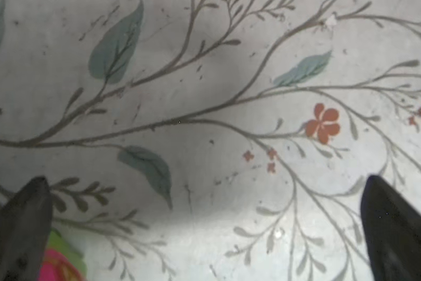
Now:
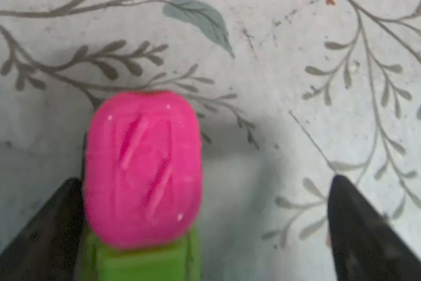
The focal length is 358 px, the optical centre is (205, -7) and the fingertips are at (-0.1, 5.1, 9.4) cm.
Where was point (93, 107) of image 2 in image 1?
[39, 233]
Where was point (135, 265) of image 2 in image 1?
out of view
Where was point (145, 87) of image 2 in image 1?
[87, 223]
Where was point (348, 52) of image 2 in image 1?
[277, 219]
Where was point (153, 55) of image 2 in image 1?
[100, 195]
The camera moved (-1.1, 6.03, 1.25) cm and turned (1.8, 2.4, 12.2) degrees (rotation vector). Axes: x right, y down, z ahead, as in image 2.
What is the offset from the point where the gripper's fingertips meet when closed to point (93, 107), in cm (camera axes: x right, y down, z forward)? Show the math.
Match in image 1: (39, 233)
Lens distortion: small
Corrected for the turn = (39, 233) rotated by (-1.8, -2.4, -12.2) degrees = (75, 287)
Shift in y = 287 − 107 = 180 px
Pixels from centre = 287 − (-7) = 294 px
Depth = (focal length × move down − pixels from centre × move ahead) ÷ shift = (358 × 6.03 − 294 × 1.25) ÷ 180 = (2158.74 − 367.5) ÷ 180 = 1791.24 ÷ 180 = 10.0 cm
Right of the camera ≈ -3.1 cm
Down from the camera ≈ 3.0 cm
From the fingertips = (right, down, depth) − fingertips = (-3.1, 3.0, 10.0) − (-0.1, 5.1, 9.4) = (-3.0, -2.1, 0.6) cm
Would the fingertips close on that exact spot? maybe
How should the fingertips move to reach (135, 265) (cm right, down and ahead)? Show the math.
Match in image 1: out of view, so can't triangulate
Depth by eye ≈ 7.6 cm
Right of the camera ≈ -1.5 cm
Down from the camera ≈ 5.4 cm
From the fingertips = (right, down, depth) − fingertips = (-1.5, 5.4, 7.6) − (-0.1, 5.1, 9.4) = (-1.4, 0.3, -1.8) cm
Would the fingertips close on that exact spot? yes
